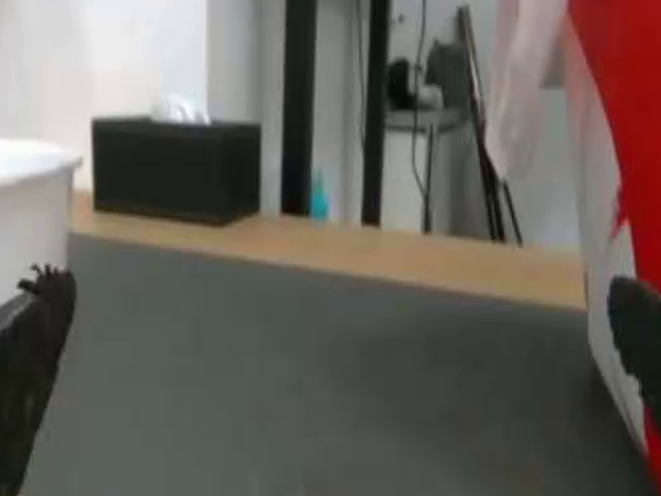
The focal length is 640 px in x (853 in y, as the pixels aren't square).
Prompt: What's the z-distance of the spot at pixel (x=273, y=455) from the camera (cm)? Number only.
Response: 34.9

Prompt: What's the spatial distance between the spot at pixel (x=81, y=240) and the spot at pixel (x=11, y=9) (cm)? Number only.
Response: 48.3

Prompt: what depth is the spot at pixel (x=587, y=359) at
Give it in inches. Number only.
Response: 19.4

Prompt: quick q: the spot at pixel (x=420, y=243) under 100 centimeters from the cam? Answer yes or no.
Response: yes

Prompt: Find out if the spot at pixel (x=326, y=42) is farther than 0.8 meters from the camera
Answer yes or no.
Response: yes

